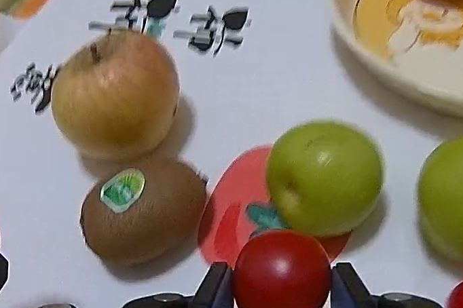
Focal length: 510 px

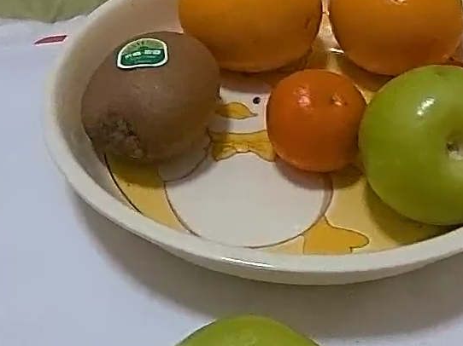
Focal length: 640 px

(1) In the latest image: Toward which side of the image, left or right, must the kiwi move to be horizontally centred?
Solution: right
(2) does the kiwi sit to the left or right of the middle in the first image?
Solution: left
